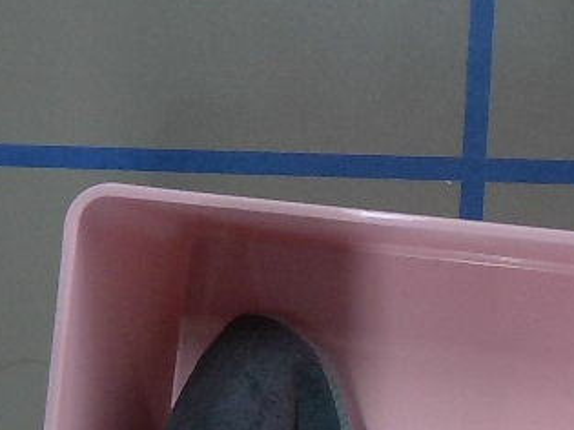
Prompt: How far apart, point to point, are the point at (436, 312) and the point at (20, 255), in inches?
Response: It's about 7.5in.

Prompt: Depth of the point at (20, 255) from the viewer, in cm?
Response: Estimated at 39.4cm.

